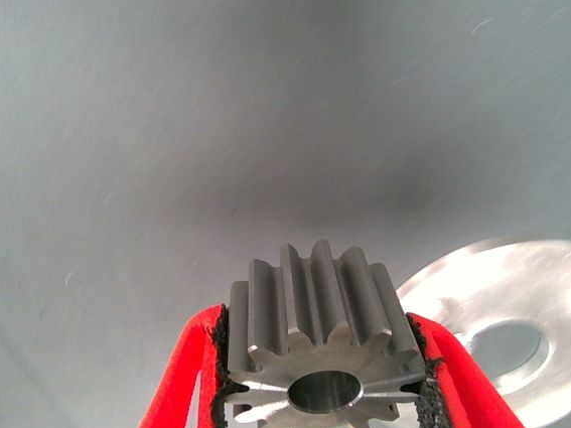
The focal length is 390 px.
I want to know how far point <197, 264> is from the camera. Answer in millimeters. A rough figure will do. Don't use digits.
one hundred sixty-seven millimetres
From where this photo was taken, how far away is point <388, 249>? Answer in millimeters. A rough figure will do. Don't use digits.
one hundred sixty-eight millimetres
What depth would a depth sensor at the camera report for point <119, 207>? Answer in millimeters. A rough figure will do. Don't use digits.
one hundred fifty-two millimetres
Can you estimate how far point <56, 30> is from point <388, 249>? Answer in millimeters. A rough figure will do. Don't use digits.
one hundred forty-four millimetres
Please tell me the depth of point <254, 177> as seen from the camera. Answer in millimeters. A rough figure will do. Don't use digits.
one hundred fifty millimetres
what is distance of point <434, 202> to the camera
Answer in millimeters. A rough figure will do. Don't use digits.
one hundred fifty-nine millimetres
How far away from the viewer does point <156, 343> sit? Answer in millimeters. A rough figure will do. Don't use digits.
one hundred eighty-seven millimetres
